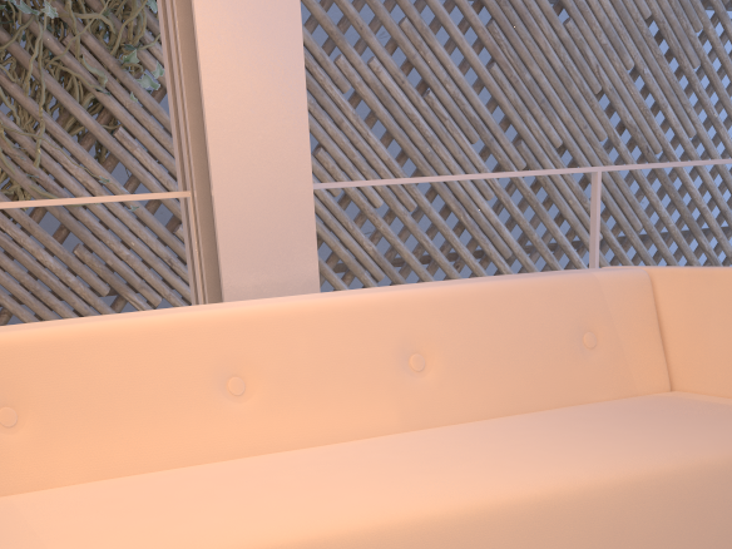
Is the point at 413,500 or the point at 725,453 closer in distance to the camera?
the point at 413,500

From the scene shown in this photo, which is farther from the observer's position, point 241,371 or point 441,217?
point 441,217

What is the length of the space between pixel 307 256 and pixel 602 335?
1.52 ft

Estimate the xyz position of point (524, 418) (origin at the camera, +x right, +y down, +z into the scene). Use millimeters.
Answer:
(179, 155, 1187)

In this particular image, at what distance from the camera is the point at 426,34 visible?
11.9ft

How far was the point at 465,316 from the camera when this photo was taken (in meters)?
1.28

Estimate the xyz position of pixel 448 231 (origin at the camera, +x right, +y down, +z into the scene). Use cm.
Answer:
(27, -12, 370)

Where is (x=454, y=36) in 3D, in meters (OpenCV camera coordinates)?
(0.27, -0.68, 3.70)

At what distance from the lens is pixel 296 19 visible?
159 cm

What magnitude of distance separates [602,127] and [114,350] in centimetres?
319

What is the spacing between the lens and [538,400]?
4.21 ft

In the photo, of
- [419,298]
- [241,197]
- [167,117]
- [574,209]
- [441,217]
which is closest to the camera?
[419,298]

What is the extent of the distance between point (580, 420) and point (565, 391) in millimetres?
166

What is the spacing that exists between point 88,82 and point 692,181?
7.62 ft

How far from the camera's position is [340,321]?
121 cm

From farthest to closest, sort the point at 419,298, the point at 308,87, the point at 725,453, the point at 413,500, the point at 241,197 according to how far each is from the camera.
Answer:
the point at 308,87 > the point at 241,197 > the point at 419,298 > the point at 725,453 > the point at 413,500

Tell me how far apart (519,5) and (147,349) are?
9.64 ft

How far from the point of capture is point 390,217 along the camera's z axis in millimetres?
3643

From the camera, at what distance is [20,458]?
102 cm

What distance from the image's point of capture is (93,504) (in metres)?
0.90

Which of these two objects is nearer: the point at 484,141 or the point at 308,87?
the point at 308,87

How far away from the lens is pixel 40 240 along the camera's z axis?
9.76ft

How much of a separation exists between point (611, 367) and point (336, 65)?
2.29 meters
